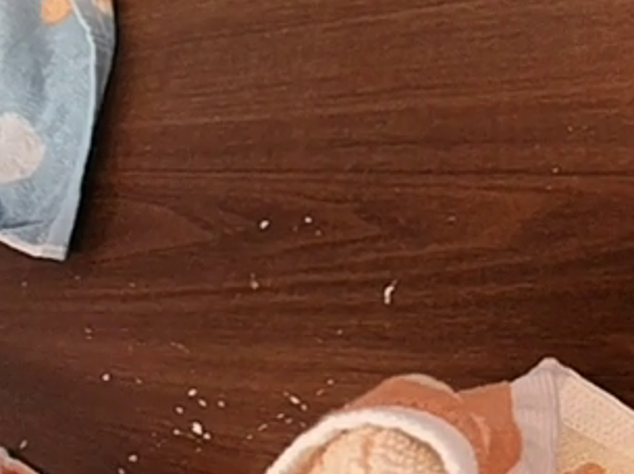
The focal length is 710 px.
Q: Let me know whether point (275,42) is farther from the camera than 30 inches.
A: No
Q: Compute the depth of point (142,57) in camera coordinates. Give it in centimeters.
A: 37.3 centimeters
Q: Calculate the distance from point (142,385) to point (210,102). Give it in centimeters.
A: 13.6 centimeters
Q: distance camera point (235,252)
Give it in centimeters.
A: 30.3 centimeters
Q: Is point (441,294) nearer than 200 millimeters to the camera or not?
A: No
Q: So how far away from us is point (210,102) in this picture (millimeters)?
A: 335 millimeters
